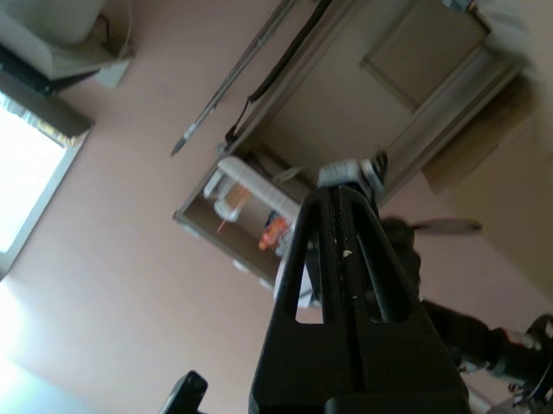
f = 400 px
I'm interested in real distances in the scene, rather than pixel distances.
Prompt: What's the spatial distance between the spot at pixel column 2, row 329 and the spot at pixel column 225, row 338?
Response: Roughly 1.21 m.

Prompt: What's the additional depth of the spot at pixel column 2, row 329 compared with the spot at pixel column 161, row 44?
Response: The spot at pixel column 2, row 329 is farther by 0.72 m.

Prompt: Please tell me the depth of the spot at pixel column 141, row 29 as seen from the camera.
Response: Maybe 1.43 m.

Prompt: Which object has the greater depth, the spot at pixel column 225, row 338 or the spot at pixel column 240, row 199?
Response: My answer is the spot at pixel column 225, row 338.

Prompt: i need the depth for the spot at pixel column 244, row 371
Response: 1.99 m from the camera.

